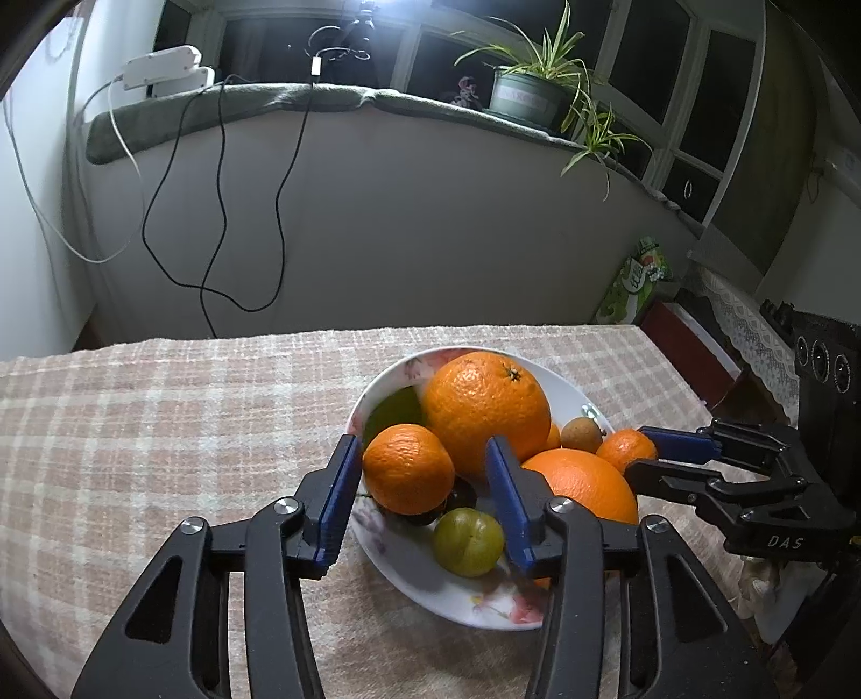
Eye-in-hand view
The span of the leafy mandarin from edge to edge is 0.04m.
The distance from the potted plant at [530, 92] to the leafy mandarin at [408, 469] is 0.63m.
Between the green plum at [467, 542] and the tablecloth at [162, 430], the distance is 0.19m.
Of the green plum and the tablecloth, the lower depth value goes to the green plum.
